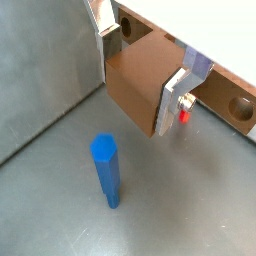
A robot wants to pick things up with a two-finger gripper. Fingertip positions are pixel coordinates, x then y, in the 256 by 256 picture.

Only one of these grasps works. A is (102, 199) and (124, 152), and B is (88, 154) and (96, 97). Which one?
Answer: A

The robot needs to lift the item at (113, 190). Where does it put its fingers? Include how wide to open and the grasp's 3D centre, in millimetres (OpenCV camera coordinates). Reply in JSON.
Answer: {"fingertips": [[85, 178], [128, 162]], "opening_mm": 43, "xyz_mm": [-17, 30, 152]}

